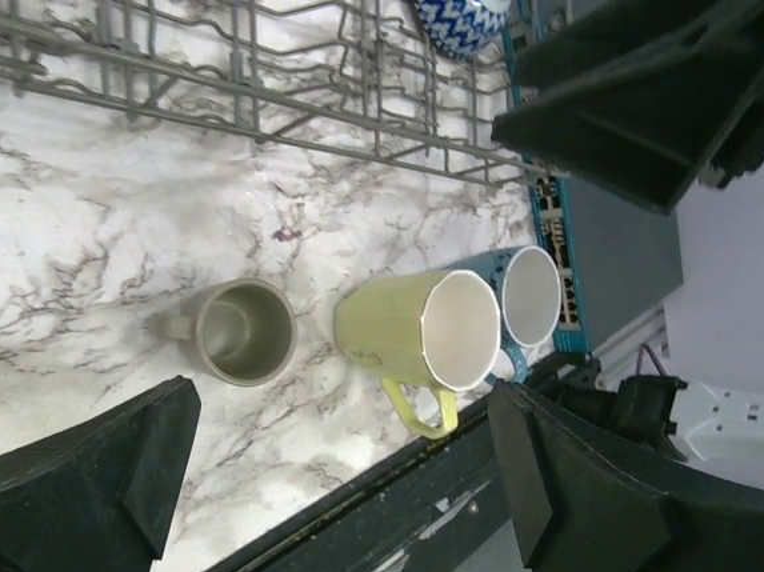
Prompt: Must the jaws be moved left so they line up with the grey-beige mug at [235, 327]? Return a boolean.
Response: true

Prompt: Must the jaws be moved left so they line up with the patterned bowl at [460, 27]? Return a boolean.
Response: false

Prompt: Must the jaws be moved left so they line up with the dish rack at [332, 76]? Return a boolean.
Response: true

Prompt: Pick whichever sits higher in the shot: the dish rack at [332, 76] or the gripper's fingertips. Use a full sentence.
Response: In the shot, the dish rack at [332, 76] appears higher than the gripper's fingertips.

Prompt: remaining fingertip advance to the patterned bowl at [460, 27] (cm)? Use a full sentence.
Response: For the fingertips to be even with the patterned bowl at [460, 27], the arm must advance 41.5 centimetres.

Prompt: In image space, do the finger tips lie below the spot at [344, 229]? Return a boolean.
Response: True.

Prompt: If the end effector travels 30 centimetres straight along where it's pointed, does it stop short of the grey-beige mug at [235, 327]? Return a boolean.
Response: false

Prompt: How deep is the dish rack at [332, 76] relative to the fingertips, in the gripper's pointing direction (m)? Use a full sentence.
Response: Projected onto the approach axis, the distance from the fingertips to the dish rack at [332, 76] comes to 0.338 metres.

